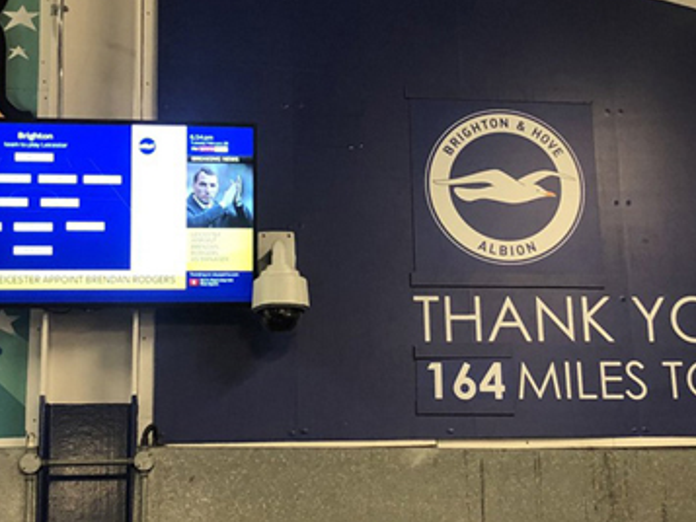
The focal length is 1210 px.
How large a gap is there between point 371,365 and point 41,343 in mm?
1179

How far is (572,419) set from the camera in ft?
14.6

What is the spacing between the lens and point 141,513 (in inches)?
167

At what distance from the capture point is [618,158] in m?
4.79

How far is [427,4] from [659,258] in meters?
1.38

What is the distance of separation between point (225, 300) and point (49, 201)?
0.71 metres

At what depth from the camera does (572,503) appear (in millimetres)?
4319

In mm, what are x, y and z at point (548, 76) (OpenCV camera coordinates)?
(813, -746, 4856)

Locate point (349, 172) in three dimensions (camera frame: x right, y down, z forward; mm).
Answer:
(9, -342, 4671)

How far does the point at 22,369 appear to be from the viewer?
439 cm

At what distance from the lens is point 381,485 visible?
4.30 metres

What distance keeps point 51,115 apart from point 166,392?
3.72 feet

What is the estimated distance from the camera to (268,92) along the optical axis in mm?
4739

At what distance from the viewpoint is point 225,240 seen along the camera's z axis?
14.3ft

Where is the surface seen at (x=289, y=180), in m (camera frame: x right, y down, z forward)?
(-0.22, -0.31, 4.64)

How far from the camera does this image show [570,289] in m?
4.60

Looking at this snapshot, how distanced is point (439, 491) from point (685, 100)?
6.28 feet

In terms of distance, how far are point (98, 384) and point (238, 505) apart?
26.4 inches
